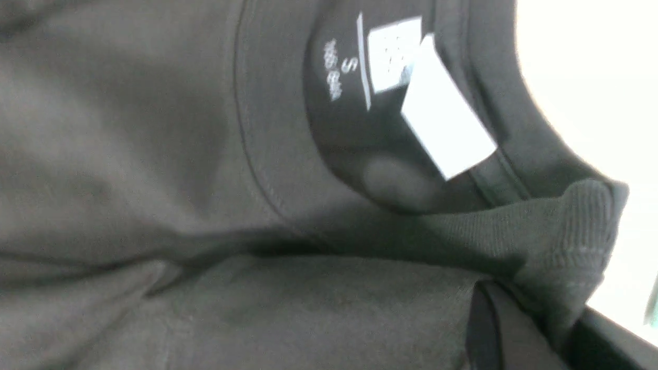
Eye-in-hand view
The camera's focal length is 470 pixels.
is the spot at (172, 261) behind the spot at (559, 99) depth-wise
Answer: no
Depth estimate for the spot at (144, 222), please. Tell me briefly.
Answer: Looks like 15.2 centimeters.
Check whether the distance from the camera to the spot at (643, 139) is below 10 centimeters.
Answer: no
how far between the spot at (348, 149) and the spot at (559, 99)
Tell me briefly.
Answer: I get 9.8 centimeters.
